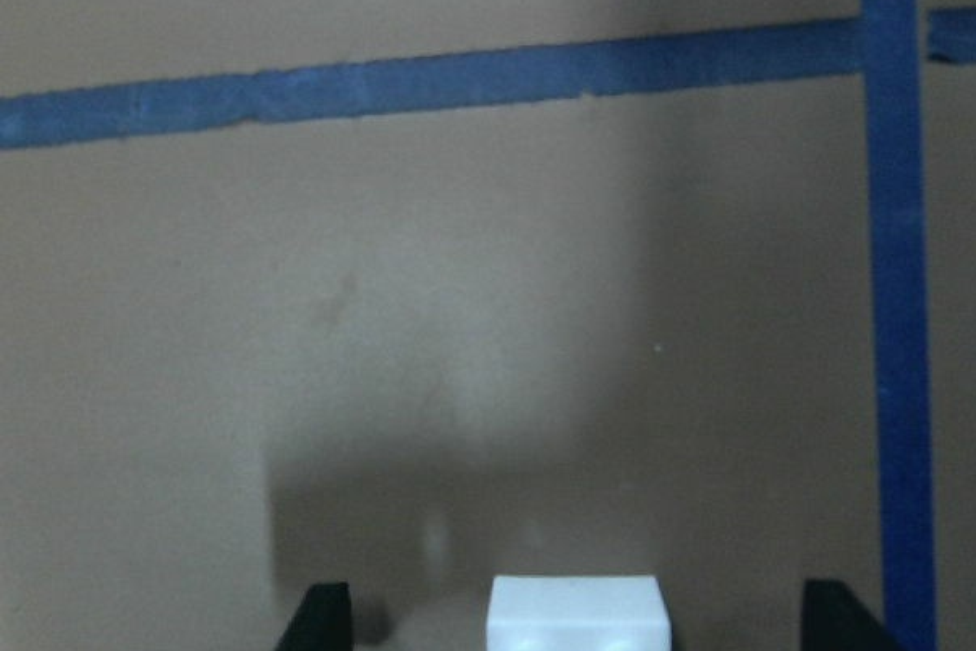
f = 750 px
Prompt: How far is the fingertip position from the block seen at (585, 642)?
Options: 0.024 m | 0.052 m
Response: 0.024 m

